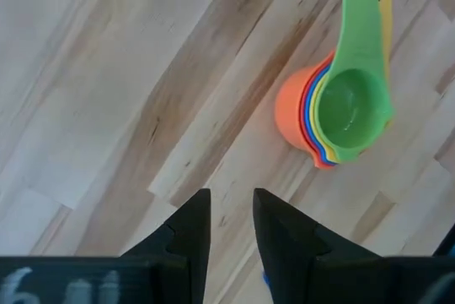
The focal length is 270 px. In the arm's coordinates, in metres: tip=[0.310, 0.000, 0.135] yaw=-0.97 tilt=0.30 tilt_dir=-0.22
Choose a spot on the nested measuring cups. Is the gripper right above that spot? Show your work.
Nested measuring cups: pixel (334, 114)
Going straight down, the gripper lands at: (185, 152)
Offset right in the image ≈ 0.124 m
Offset up in the image ≈ 0.035 m
Image right, in the arm's axes = (cos(yaw), sin(yaw)) = (cos(-0.97), sin(-0.97)) = (0.565, -0.825)
Image up, in the arm's axes = (-sin(yaw), cos(yaw)) = (0.825, 0.565)
Move = offset right × image right + offset up × image up = 0.124 × (0.565, -0.825) + 0.035 × (0.825, 0.565) = (0.099, -0.083) m
Target = tip + move = (0.310, 0.000) + (0.099, -0.083) = (0.409, -0.083) m
Distance to move = √(0.099² + (-0.083)²) = 0.129 m
Lined up (within 0.02 m)? 0.129 ≥ 0.02, so no
